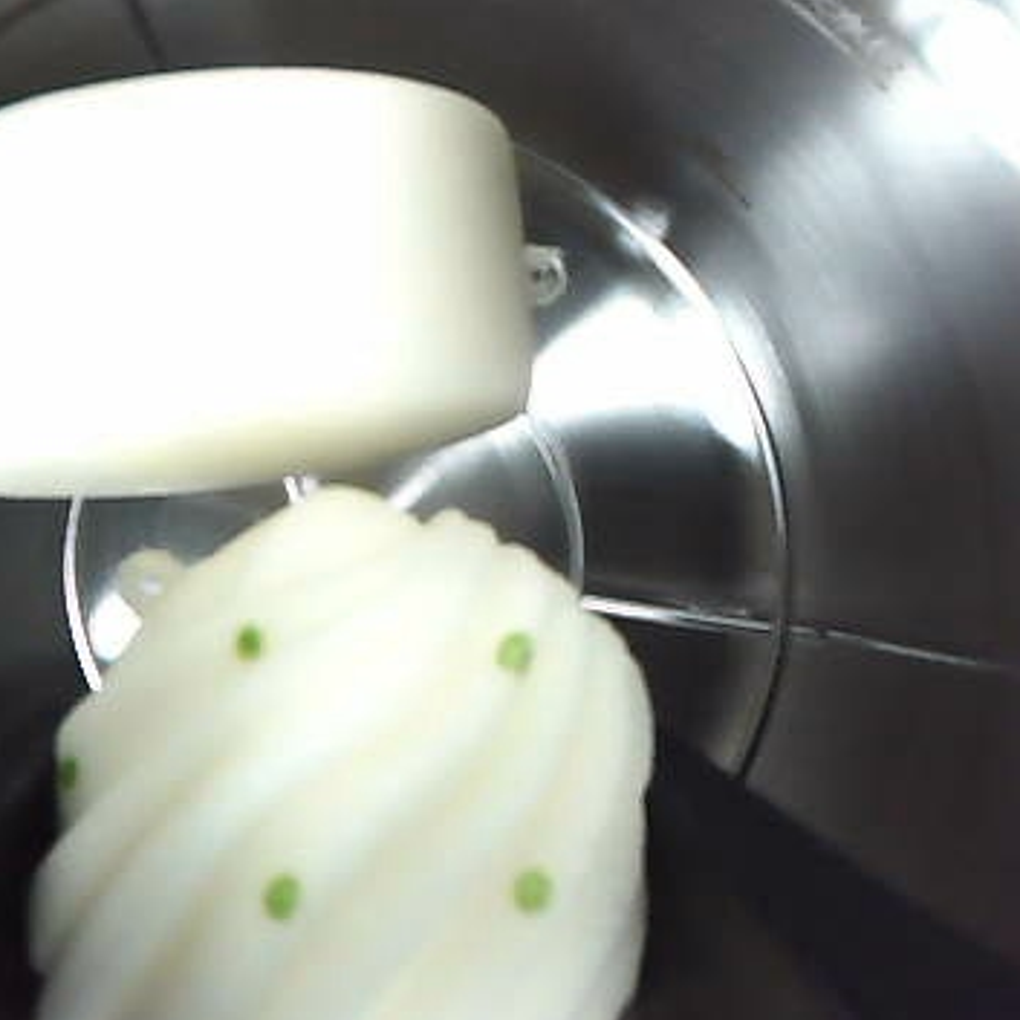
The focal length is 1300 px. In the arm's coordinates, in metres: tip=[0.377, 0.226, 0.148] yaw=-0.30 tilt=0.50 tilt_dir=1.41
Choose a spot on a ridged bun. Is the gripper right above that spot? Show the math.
Ridged bun: pixel (351, 850)
Spot straight below the gripper: (340, 741)
Error right in the picture ≈ 0.002 m
Error up in the picture ≈ -0.004 m
Picture right, in the arm's axes = (cos(yaw), sin(yaw)) = (cos(-0.30), sin(-0.30)) = (0.955, -0.296)
Picture up, in the arm's axes = (-sin(yaw), cos(yaw)) = (0.296, 0.955)
Move = error right × picture right + error up × picture up = 0.002 × (0.955, -0.296) + (-0.004) × (0.296, 0.955) = (0.001, -0.004) m
Target = tip + move = (0.377, 0.226) + (0.001, -0.004) = (0.378, 0.222) m
Length of the move = √(0.001² + (-0.004)²) = 0.004 m
Lined up (within 0.02 m)? 0.004 < 0.02, so yes
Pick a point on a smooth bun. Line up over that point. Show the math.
Smooth bun: pixel (223, 273)
Spot straight below the gripper: (340, 741)
Error right in the picture ≈ -0.010 m
Error up in the picture ≈ 0.041 m
Picture right, in the arm's axes = (cos(yaw), sin(yaw)) = (cos(-0.30), sin(-0.30)) = (0.955, -0.296)
Picture up, in the arm's axes = (-sin(yaw), cos(yaw)) = (0.296, 0.955)
Move = error right × picture right + error up × picture up = -0.010 × (0.955, -0.296) + 0.041 × (0.296, 0.955) = (0.003, 0.042) m
Target = tip + move = (0.377, 0.226) + (0.003, 0.042) = (0.380, 0.268) m
Length of the move = √(0.003² + 0.042²) = 0.042 m
Already lined up (within 0.02 m)? 0.042 ≥ 0.02, so no
